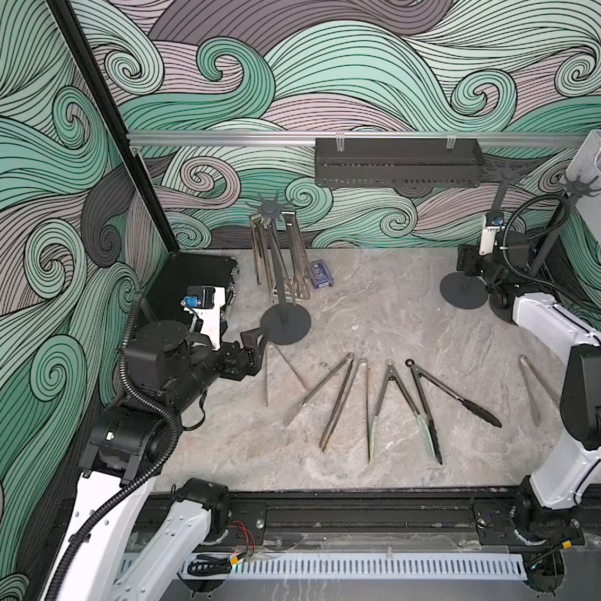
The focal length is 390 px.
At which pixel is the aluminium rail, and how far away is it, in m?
(490, 137), 0.965 m
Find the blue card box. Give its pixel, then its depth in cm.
(321, 277), 114.4 cm
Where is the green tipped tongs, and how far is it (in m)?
(391, 376), 0.949 m
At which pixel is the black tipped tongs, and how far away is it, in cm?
(420, 375), 95.2 cm
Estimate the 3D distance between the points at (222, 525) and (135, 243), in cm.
74.5
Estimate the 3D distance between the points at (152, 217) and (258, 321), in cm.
45.5
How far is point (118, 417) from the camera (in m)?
0.435
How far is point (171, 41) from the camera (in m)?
0.819
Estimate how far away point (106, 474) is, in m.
0.409
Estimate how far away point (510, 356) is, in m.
0.991
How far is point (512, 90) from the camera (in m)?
0.898
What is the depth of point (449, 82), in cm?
88.6
